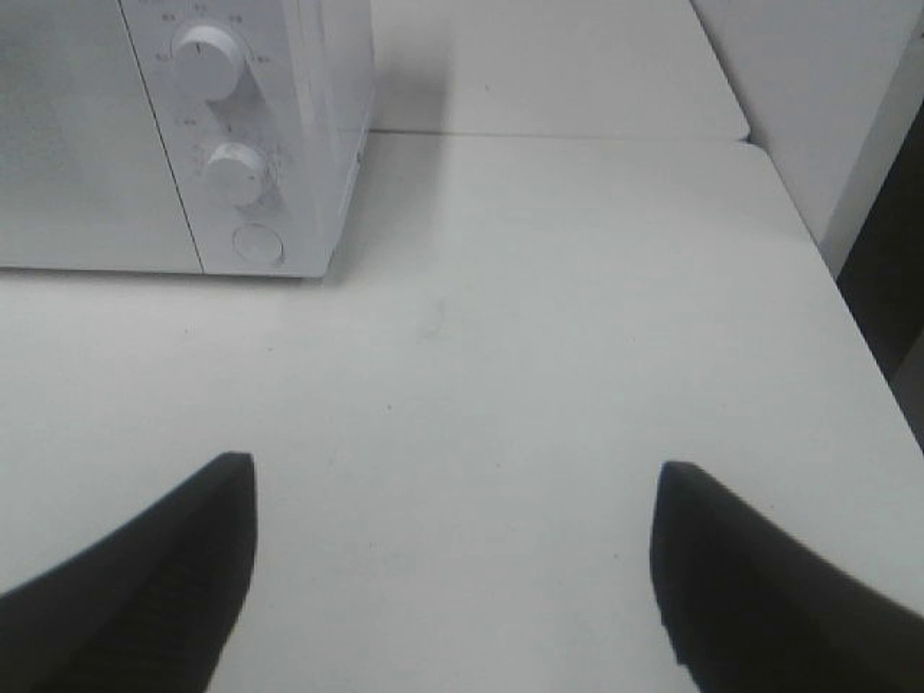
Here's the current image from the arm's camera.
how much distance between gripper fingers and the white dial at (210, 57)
37.4 centimeters
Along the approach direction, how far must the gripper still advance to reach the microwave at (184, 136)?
37.9 centimeters
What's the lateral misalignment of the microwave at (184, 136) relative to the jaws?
17.0 centimeters to the left
